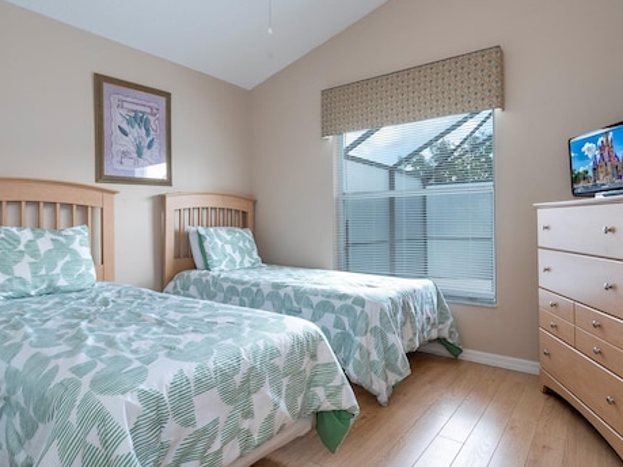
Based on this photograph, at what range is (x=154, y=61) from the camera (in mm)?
3070

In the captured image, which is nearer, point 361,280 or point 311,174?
point 361,280

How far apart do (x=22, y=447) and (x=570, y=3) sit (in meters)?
3.39

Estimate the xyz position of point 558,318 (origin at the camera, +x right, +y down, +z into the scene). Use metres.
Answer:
(1.26, 0.43, 2.22)

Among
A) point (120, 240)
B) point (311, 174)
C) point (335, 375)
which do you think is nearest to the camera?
point (335, 375)

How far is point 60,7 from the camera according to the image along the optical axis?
94.1 inches

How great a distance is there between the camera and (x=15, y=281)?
2010mm

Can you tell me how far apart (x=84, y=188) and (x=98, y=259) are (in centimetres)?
51

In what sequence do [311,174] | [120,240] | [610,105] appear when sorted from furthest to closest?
[311,174]
[120,240]
[610,105]

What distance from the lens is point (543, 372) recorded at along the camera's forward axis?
241 centimetres

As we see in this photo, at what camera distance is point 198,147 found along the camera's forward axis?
3462 mm

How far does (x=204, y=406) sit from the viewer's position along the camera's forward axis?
1224 millimetres

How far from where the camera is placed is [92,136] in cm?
271

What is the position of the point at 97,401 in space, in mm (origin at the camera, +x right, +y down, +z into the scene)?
(-556, 432, 1025)

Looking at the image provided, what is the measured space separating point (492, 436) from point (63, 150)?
9.63ft

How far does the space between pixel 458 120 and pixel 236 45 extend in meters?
1.83

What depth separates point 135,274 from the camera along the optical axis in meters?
3.02

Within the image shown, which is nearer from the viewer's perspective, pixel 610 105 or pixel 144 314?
pixel 144 314

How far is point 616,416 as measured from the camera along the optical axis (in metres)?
1.76

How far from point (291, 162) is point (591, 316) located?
2506 millimetres

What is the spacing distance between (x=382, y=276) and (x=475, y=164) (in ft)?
3.41

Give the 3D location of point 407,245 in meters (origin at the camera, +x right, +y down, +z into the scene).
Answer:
(0.73, 0.08, 3.22)
